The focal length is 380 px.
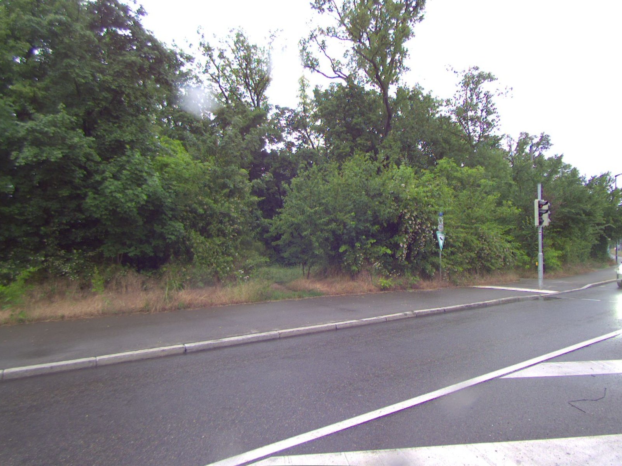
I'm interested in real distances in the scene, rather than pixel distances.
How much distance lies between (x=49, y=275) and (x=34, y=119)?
12.9 feet

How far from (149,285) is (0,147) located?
480 cm

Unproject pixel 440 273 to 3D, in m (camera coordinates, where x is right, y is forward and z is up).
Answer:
(5.19, 15.32, -1.56)

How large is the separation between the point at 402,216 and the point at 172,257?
7761mm

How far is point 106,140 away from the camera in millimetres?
10526

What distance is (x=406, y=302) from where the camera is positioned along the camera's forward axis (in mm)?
9581

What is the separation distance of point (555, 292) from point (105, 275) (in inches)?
545

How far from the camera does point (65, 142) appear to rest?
9215mm

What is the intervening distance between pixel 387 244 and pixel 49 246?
34.8ft

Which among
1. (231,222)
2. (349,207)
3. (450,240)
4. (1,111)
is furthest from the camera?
(450,240)

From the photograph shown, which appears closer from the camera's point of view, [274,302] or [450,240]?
[274,302]

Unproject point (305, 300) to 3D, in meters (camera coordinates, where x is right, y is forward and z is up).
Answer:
(-0.16, 12.58, -2.13)

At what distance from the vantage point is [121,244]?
10.7 meters

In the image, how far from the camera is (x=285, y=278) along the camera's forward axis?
48.3ft

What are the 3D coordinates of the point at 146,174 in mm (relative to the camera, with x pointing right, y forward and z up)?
(-4811, 11258, 1651)

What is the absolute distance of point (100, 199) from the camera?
31.8ft

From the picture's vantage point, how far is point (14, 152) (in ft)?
27.9

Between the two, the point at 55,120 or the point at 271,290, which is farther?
the point at 271,290

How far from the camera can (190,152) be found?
12193mm

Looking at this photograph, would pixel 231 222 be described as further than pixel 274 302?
Yes

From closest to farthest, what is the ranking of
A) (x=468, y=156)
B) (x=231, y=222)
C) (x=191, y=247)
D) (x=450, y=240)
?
(x=191, y=247), (x=231, y=222), (x=450, y=240), (x=468, y=156)

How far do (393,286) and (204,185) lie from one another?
7.30m

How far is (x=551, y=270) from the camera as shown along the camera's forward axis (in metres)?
20.0
